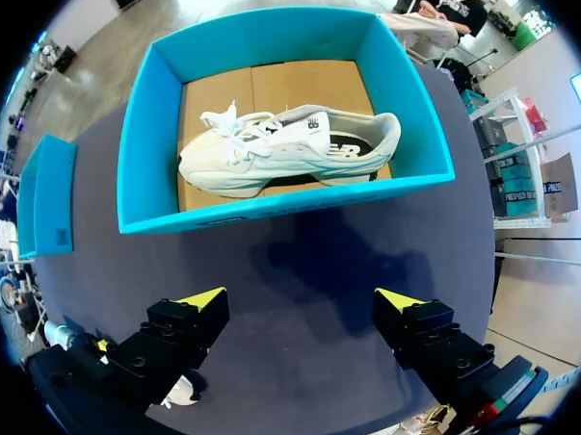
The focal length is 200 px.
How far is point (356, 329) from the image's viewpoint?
29.6 centimetres

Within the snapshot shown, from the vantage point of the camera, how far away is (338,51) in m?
0.286

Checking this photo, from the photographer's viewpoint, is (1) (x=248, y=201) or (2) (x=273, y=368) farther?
(2) (x=273, y=368)

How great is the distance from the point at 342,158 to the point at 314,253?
150 mm

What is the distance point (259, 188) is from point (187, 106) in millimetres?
231

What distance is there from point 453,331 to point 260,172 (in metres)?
0.227

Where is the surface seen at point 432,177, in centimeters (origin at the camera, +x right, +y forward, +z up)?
(14.4, 16.8, 4.1)

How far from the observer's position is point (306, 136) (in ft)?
0.647

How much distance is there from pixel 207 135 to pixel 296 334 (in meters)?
0.331

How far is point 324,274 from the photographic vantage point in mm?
299

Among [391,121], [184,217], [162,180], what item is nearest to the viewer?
[184,217]

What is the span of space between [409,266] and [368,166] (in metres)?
0.201

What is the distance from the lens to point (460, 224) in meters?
0.305

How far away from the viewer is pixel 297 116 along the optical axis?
208 millimetres

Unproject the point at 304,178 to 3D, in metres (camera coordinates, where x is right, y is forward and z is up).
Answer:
(0.021, 0.297, 0.058)

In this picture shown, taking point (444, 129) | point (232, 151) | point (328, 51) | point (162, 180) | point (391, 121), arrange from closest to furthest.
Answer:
point (391, 121), point (232, 151), point (162, 180), point (328, 51), point (444, 129)

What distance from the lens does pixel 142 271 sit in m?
0.295

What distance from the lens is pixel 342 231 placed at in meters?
0.302

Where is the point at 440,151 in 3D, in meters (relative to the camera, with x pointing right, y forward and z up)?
(0.173, 0.178, 0.077)

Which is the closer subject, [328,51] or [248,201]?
[248,201]

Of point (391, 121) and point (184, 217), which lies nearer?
point (184, 217)

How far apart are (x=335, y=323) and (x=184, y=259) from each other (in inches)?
10.63

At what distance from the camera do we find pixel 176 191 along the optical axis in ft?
0.991
